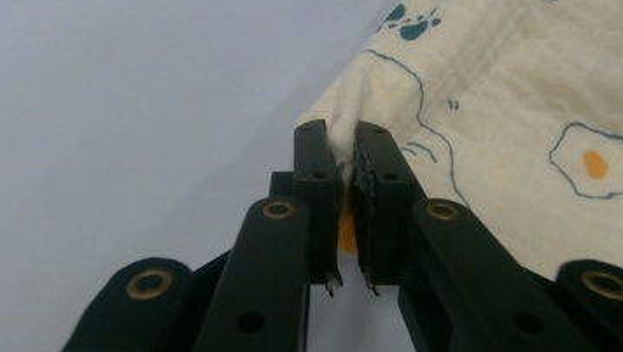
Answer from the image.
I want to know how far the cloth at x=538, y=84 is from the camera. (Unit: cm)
14.5 centimetres.
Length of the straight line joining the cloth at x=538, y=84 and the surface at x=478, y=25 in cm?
3.4 centimetres.
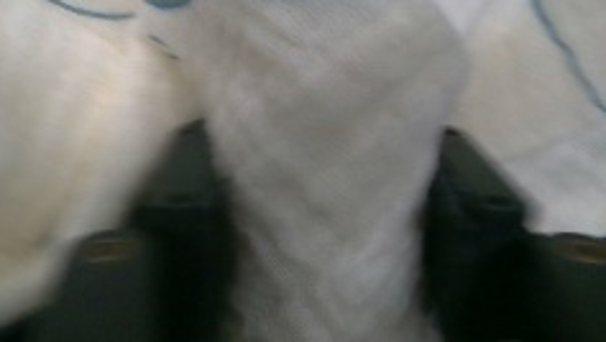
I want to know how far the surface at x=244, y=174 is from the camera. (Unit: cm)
9.2 centimetres.
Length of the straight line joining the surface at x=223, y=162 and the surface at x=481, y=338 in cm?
4.9 centimetres.
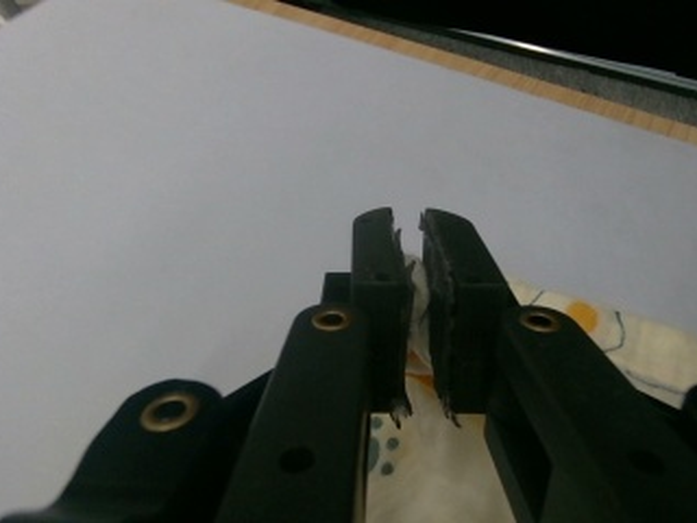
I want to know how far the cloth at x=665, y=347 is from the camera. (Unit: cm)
14.2 centimetres.
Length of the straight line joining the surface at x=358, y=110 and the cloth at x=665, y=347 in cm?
15.5 centimetres.
